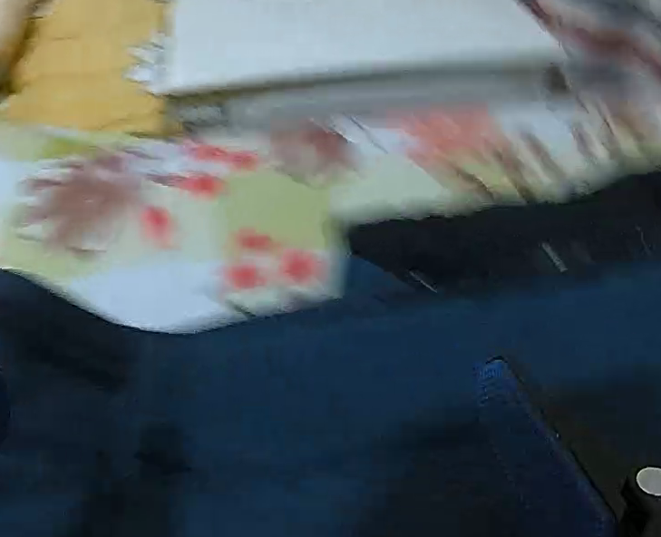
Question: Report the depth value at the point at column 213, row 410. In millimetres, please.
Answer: It's about 161 millimetres away.

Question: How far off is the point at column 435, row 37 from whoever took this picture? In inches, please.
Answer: The point at column 435, row 37 sits about 26.7 inches away.

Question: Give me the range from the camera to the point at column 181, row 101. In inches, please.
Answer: Roughly 24.6 inches from the viewpoint.

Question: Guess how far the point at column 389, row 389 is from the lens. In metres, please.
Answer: Around 0.162 metres.

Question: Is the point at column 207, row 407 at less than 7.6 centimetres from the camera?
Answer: no

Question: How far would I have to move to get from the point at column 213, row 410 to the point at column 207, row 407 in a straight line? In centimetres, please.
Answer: That's roughly 0.2 centimetres.

